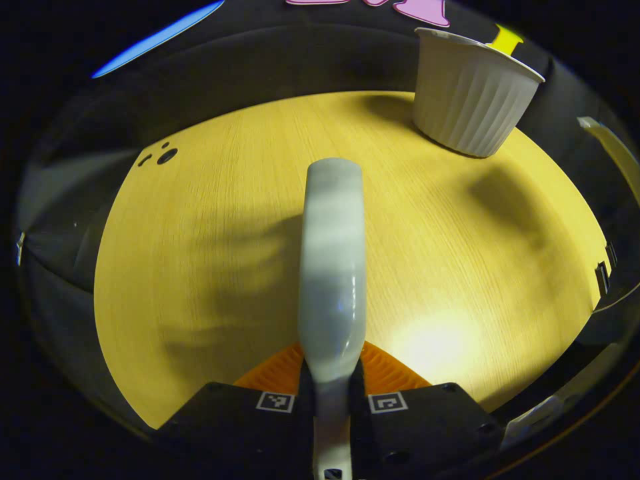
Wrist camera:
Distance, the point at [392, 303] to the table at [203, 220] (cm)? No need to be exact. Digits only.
23

